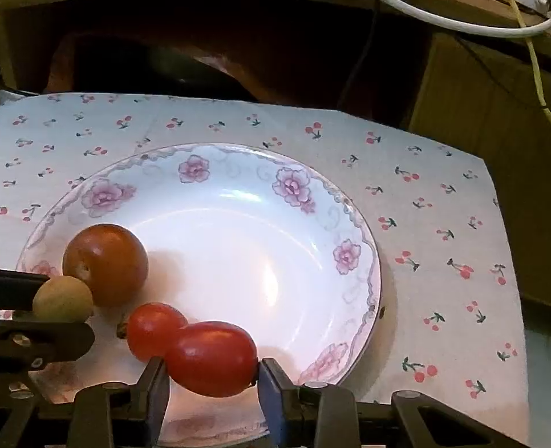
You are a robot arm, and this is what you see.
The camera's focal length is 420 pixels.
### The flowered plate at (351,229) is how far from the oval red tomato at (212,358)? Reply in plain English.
The Euclidean distance from the oval red tomato at (212,358) to the flowered plate at (351,229) measures 115 mm.

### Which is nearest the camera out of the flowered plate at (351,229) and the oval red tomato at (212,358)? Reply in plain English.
Between the flowered plate at (351,229) and the oval red tomato at (212,358), the one closer to the camera is the oval red tomato.

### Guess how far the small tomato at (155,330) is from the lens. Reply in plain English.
From where the picture was taken, the small tomato at (155,330) is about 174 mm away.

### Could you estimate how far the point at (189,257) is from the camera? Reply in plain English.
The depth of the point at (189,257) is 234 mm.

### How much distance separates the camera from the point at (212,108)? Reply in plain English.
From the viewpoint of this photo, the point at (212,108) is 352 mm away.

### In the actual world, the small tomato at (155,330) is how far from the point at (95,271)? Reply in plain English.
The real-world distance between the small tomato at (155,330) and the point at (95,271) is approximately 42 mm.

